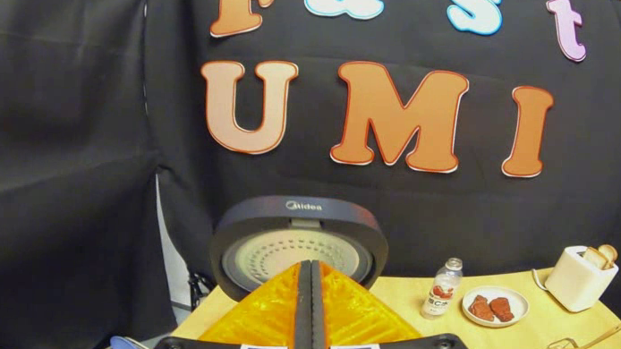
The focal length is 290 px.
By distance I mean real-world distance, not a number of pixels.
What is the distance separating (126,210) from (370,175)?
2.593 feet

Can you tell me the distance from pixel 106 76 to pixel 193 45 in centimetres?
32.3

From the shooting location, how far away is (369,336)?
8.6 centimetres

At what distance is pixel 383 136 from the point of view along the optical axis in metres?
0.757

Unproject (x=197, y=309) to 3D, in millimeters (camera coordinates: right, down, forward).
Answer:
(-278, 394, 609)

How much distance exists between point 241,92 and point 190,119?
0.812 feet

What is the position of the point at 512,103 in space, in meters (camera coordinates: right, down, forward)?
(0.593, -0.214, 0.660)

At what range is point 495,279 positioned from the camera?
729 millimetres

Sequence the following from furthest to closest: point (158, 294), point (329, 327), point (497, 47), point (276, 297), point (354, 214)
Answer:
point (158, 294) → point (497, 47) → point (354, 214) → point (276, 297) → point (329, 327)

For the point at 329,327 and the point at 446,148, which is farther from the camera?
the point at 446,148

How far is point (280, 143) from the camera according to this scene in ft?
2.721

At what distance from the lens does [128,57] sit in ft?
2.480

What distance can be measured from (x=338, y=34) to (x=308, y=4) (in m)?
0.151

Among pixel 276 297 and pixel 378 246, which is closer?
pixel 276 297

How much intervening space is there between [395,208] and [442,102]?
1.199ft

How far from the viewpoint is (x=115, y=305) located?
0.745 meters

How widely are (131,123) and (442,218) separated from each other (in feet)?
3.453

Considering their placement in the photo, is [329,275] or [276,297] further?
[329,275]

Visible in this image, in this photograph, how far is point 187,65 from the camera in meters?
0.864

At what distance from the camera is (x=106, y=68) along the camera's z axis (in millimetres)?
658

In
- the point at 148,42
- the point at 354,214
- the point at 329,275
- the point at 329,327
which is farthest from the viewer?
the point at 148,42

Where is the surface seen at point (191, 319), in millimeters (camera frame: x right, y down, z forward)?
(-277, 405, 567)

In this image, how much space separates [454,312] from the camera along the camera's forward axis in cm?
60.3
